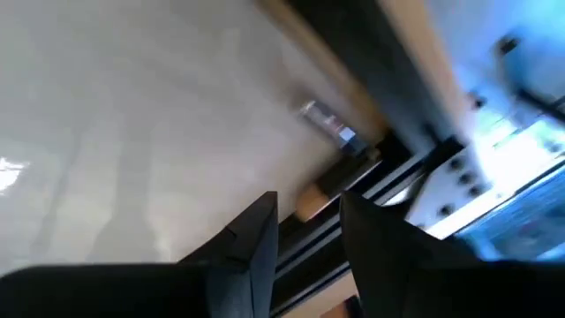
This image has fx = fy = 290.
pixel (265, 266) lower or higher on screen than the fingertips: lower
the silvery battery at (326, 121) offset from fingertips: right: 0.8 cm, up: 2.8 cm and forward: 2.5 cm
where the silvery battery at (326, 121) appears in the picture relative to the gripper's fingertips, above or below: above
